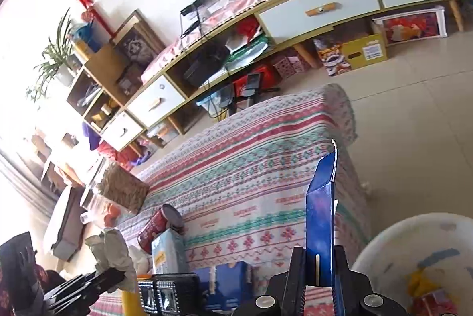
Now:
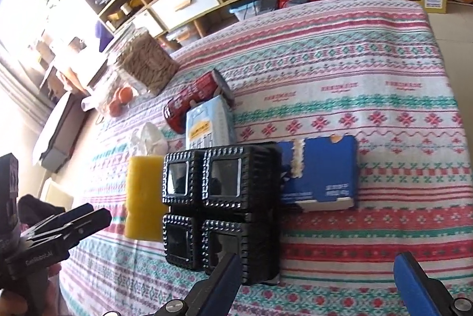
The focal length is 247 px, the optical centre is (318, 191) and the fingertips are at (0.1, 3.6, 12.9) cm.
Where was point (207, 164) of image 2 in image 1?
[159, 290]
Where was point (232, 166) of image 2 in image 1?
[169, 293]
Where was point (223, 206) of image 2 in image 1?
out of view
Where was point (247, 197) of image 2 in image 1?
[179, 312]
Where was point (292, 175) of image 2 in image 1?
[210, 292]
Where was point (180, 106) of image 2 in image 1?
[146, 236]
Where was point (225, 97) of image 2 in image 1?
[175, 228]
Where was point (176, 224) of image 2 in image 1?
out of view
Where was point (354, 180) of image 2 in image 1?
[245, 294]
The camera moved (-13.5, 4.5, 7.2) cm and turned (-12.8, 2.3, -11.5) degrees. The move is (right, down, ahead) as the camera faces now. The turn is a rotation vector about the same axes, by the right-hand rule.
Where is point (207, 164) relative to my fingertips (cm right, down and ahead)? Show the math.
In image 1: (159, 290)
Lens distortion: too large to triangulate
Depth by eye ~ 17.4 cm
Right of the camera ~ -8.4 cm
Down from the camera ~ -2.0 cm
From the fingertips = (right, down, depth) - fingertips = (-8.4, -2.0, 17.4) - (0.1, 3.6, 12.9) = (-8.5, -5.6, 4.5) cm
If I closed now, would that point be between the fingertips? no
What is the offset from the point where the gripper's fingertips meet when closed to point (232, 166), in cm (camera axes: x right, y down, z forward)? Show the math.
In image 1: (169, 293)
Lens distortion: too large to triangulate
Depth by eye ~ 16.7 cm
Right of the camera ~ -6.1 cm
Down from the camera ~ -1.8 cm
From the fingertips = (right, down, depth) - fingertips = (-6.1, -1.8, 16.7) - (0.1, 3.6, 12.9) = (-6.2, -5.4, 3.8) cm
If I closed now, would that point be between the fingertips? no
